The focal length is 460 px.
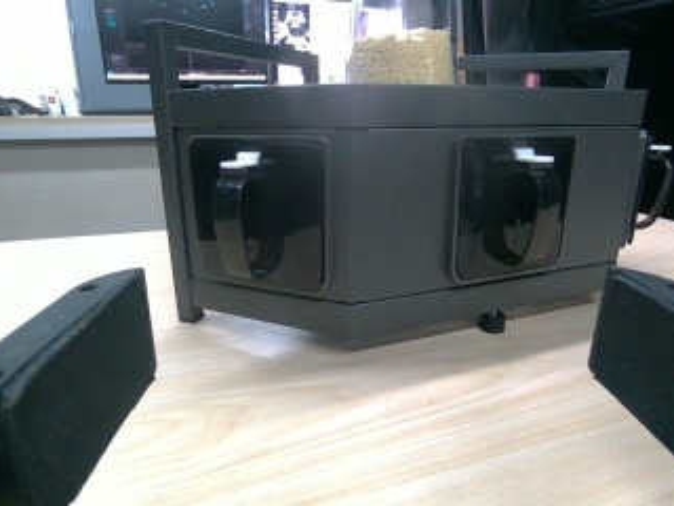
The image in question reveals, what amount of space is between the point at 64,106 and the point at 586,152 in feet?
5.61

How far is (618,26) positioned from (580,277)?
56.60 inches

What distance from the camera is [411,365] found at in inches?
11.28

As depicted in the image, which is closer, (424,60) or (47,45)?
(424,60)

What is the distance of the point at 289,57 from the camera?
0.39 meters

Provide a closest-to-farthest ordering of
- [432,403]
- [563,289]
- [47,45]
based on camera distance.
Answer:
[432,403]
[563,289]
[47,45]

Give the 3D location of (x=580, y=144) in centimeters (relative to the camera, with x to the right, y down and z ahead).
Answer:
(16.5, -7.3, 31.3)

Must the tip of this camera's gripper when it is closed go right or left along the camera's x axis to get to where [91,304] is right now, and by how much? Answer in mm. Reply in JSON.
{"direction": "left", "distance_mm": 49}

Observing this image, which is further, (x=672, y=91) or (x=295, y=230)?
(x=672, y=91)

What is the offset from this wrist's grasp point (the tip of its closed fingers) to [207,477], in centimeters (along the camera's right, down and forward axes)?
(-6.3, 8.9, 8.1)

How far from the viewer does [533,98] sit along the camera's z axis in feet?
0.95

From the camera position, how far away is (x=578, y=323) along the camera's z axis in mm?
343

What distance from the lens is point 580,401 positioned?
24.9 cm

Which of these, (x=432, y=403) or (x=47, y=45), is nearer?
(x=432, y=403)

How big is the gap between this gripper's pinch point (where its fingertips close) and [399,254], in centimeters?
17.4

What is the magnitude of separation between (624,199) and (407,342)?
19.2 centimetres

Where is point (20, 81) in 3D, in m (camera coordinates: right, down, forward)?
(-2.120, -1.148, 2.990)

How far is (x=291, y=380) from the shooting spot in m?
0.27

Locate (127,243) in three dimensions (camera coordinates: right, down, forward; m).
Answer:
(-0.258, -0.012, 0.556)

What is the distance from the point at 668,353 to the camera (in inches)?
3.02

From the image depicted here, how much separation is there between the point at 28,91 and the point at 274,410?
143.47 inches

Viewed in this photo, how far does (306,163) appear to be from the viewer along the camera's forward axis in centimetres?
26.5

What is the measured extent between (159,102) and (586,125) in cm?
28.7

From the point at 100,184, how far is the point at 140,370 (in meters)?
1.60

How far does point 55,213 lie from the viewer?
1.45 m

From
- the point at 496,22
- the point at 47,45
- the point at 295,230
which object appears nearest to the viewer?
the point at 295,230

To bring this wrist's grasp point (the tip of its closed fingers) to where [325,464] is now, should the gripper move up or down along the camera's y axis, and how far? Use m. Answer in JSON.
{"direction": "down", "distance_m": 0.086}
